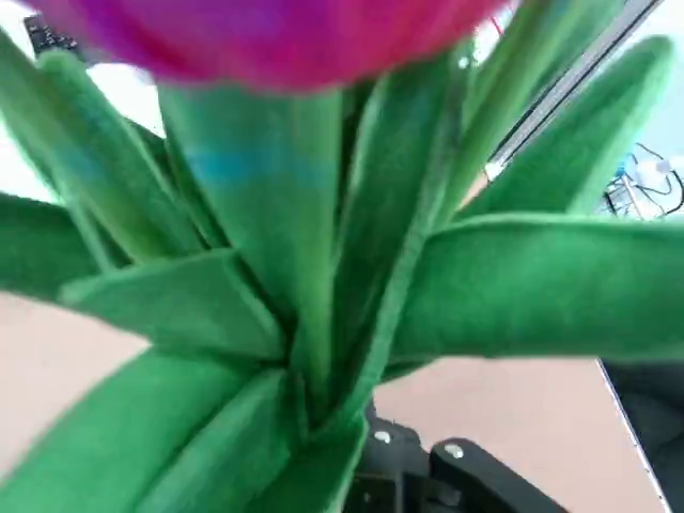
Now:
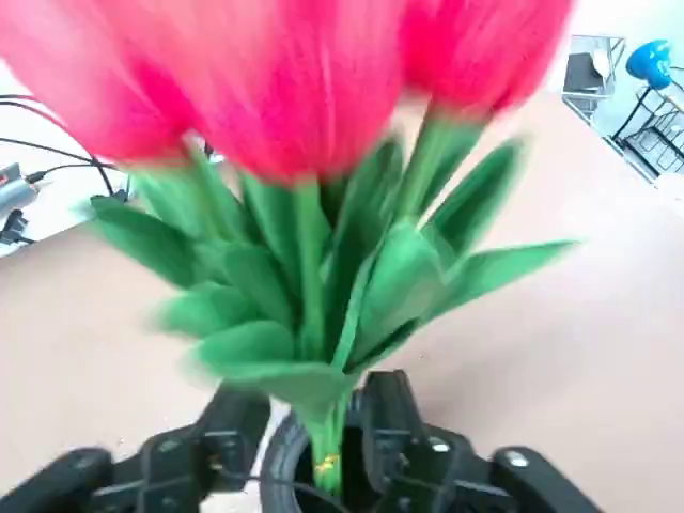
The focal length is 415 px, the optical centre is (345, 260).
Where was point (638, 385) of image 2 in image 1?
[520, 426]
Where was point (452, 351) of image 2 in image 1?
[413, 384]
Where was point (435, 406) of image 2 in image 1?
[395, 418]
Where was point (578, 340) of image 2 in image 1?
[493, 391]
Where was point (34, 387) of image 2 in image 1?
[123, 356]
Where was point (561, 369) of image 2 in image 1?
[477, 408]
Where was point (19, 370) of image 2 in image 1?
[112, 341]
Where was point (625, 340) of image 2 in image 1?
[521, 397]
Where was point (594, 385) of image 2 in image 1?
[494, 422]
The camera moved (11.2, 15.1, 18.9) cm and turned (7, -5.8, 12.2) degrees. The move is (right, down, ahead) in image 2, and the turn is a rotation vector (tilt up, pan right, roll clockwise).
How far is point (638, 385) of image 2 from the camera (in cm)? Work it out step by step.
In image 1: (520, 426)
Lens distortion: small
Without the rotation = (520, 426) rotated by (-7, 5.8, -12.2) degrees = (624, 448)
Parallax in y = 448 - 385 = 63 px
Pixels from centre = 448 - 260 = 188 px
Depth = (focal length · move down - pixels from centre · move ahead) / parallax = (415 · 15.1 - 188 · 18.9) / 63 = (6266.5 - 3553.2) / 63 = 2713.3 / 63 = 43.1 cm
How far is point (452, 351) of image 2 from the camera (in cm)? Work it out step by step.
In image 1: (413, 384)
Lens distortion: small
Without the rotation = (413, 384) rotated by (-7, 5.8, -12.2) degrees = (493, 422)
Parallax in y = 422 - 351 = 71 px
Pixels from centre = 422 - 260 = 162 px
Depth = (focal length · move down - pixels from centre · move ahead) / parallax = (415 · 15.1 - 162 · 18.9) / 71 = (6266.5 - 3061.8) / 71 = 3204.7 / 71 = 45.1 cm
